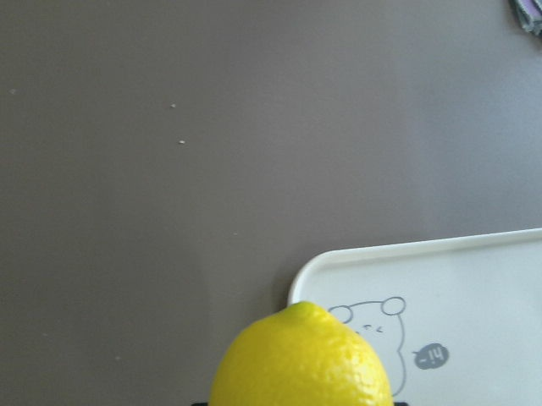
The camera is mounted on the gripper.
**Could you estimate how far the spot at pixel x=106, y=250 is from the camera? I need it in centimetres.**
about 23.0cm

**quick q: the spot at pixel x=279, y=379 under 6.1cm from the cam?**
nope

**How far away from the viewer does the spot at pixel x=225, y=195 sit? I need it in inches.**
about 10.2in

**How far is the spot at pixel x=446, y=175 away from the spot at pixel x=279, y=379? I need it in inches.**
about 9.8in

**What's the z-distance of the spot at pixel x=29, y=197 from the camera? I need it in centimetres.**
about 22.4cm

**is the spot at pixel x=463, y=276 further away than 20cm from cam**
yep

